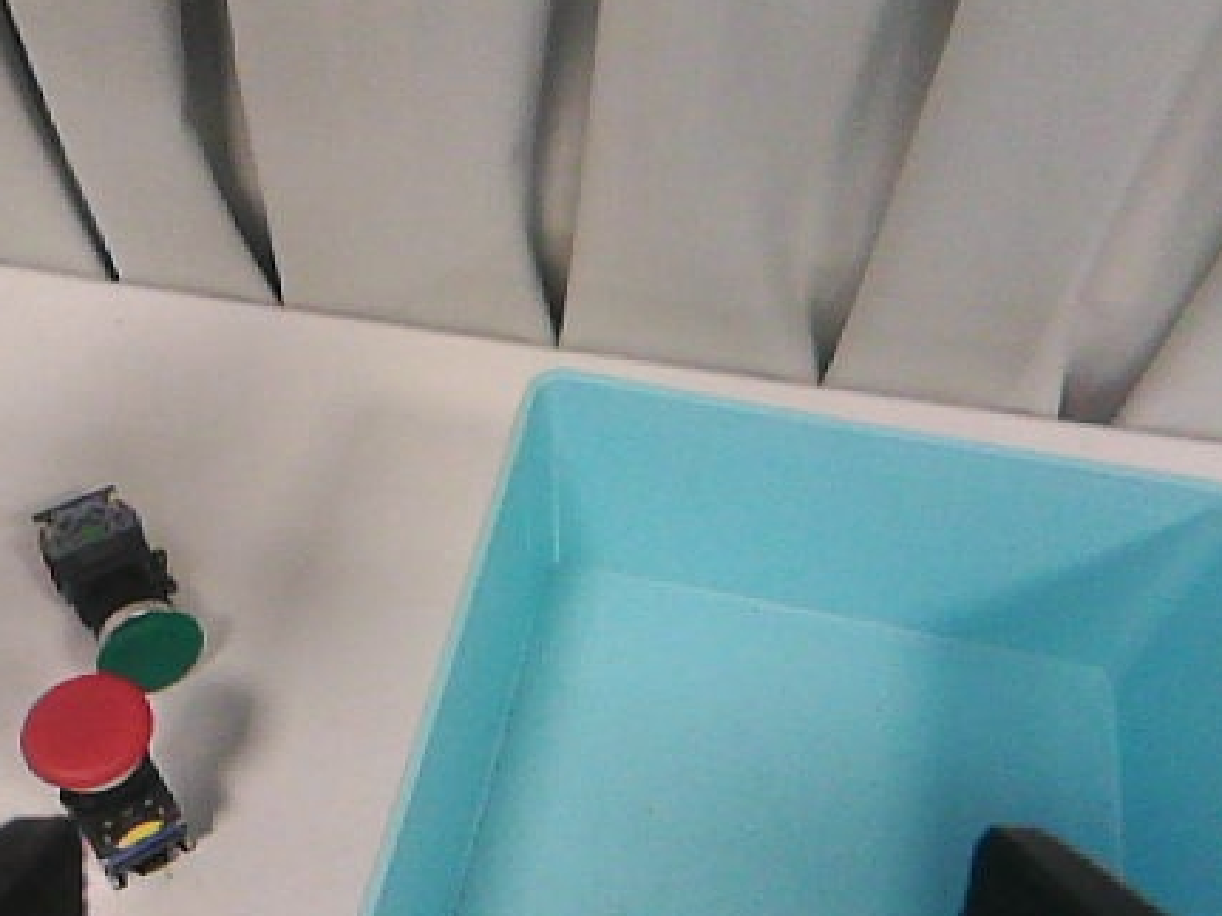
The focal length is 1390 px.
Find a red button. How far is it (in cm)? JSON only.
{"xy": [86, 738], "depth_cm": 41.9}
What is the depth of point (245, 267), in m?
0.613
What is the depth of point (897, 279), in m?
0.540
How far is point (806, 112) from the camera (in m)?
0.491
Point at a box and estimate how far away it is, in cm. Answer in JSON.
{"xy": [772, 653], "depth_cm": 52.4}
